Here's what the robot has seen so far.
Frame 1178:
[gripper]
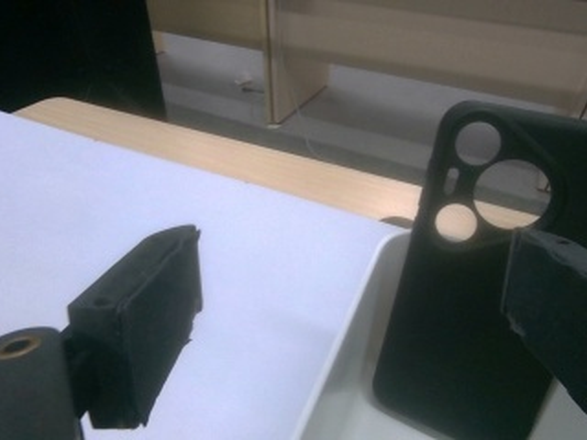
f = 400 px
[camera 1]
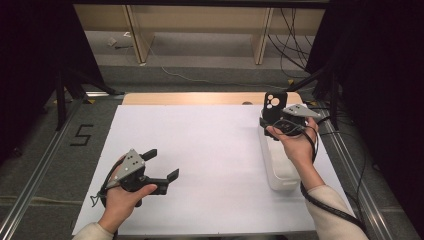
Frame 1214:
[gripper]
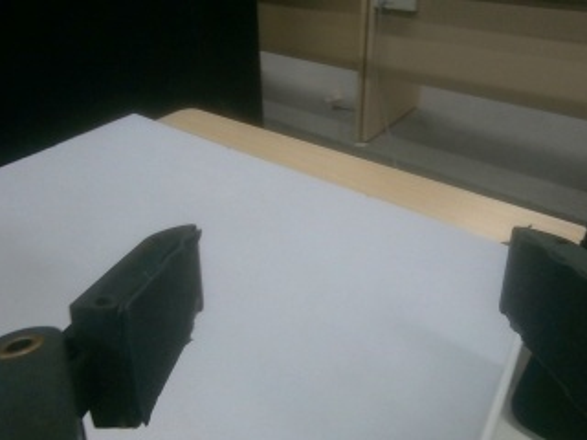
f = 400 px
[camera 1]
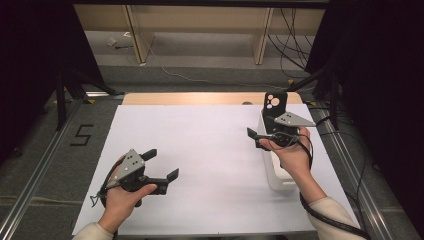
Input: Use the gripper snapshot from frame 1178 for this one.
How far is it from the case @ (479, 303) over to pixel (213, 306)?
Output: Roughly 6.9 inches in a straight line.
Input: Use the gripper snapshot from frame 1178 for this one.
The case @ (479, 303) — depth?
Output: 6.9 inches.
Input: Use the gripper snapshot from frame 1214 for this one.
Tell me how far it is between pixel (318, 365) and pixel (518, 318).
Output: Roughly 7.3 inches.
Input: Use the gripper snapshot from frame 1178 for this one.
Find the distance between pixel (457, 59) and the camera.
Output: Depth: 53.9 inches.
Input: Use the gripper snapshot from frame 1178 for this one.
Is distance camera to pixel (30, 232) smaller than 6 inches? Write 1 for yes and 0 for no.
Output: 0
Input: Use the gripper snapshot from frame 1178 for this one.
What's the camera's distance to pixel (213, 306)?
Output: Estimated at 11.0 inches.
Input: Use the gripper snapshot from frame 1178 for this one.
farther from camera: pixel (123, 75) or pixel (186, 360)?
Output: The farther one is pixel (123, 75).
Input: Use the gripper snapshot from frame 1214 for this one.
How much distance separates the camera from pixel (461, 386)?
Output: About 9.5 inches.
